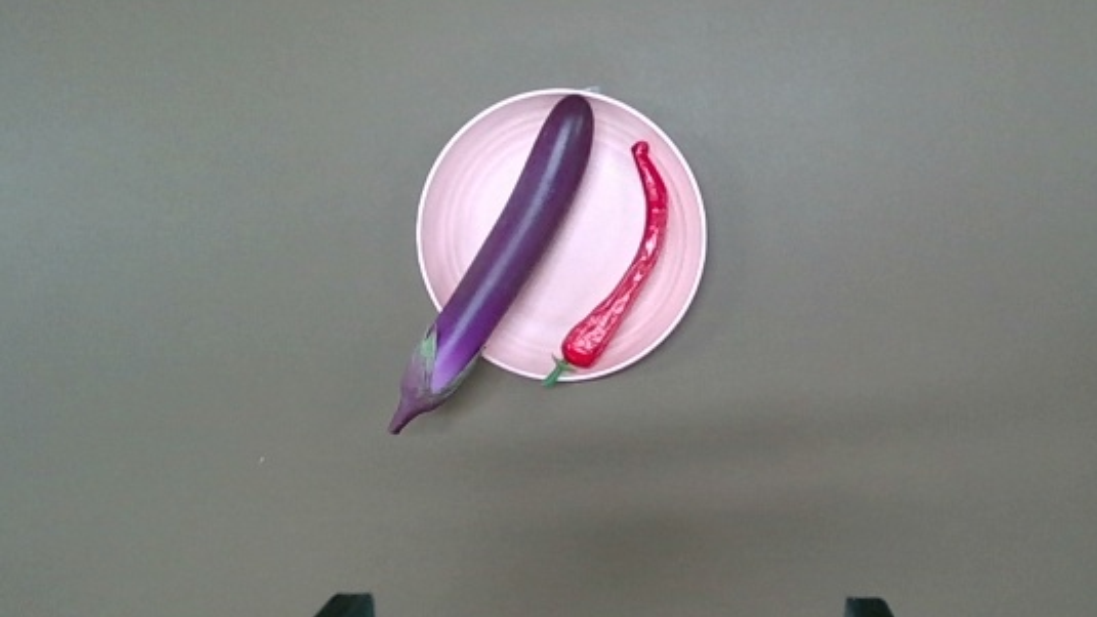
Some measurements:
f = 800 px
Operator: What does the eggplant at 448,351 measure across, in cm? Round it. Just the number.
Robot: 4
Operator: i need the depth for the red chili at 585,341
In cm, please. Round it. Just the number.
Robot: 54
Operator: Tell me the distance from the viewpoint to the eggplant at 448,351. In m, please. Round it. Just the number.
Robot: 0.52
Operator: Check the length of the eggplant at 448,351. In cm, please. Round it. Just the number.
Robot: 24
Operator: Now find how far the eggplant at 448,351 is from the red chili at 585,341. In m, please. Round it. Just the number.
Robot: 0.09
